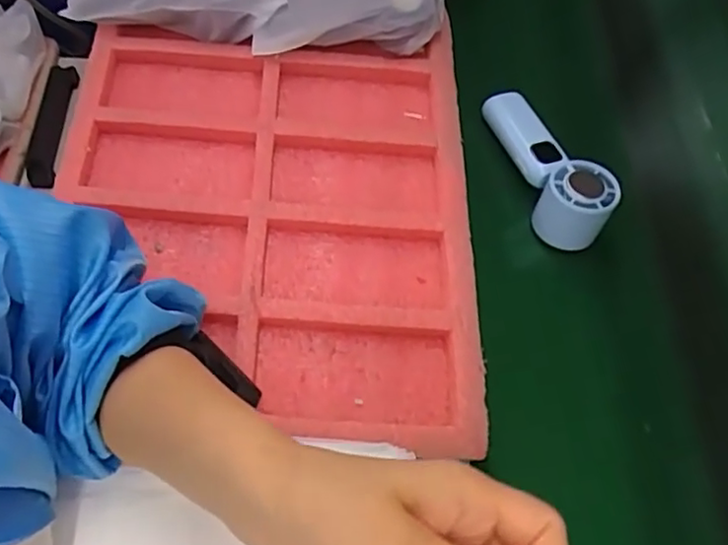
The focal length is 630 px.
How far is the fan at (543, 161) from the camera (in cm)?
54.2
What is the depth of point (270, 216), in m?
0.487
